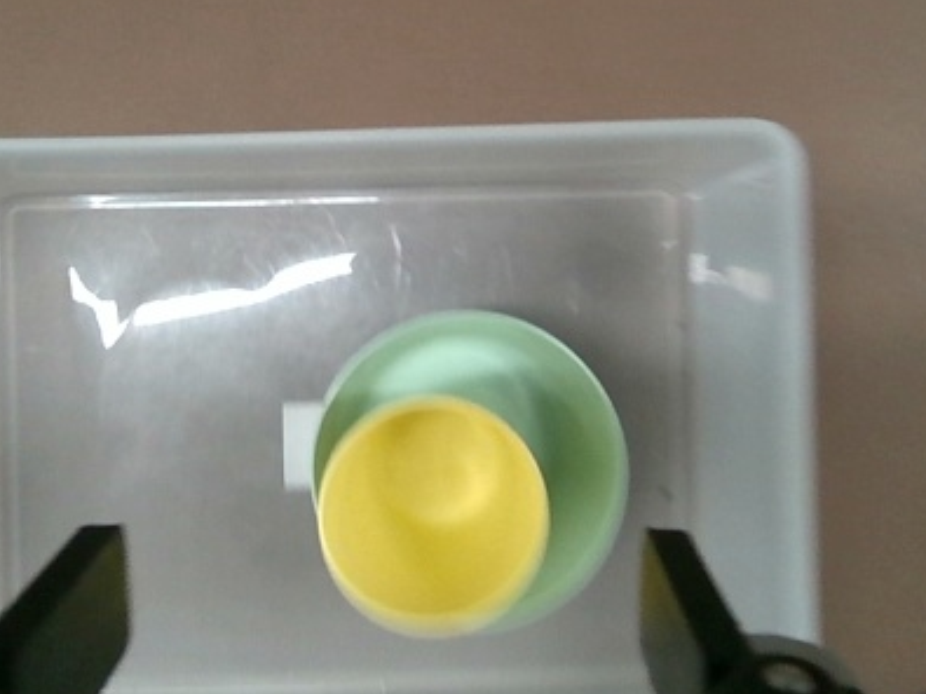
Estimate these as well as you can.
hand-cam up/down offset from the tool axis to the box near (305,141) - 3 inches up
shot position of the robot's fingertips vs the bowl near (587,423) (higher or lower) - lower
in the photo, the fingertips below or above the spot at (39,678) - above
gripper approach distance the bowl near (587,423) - 7 inches
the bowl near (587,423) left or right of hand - right
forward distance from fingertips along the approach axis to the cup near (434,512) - 6 inches
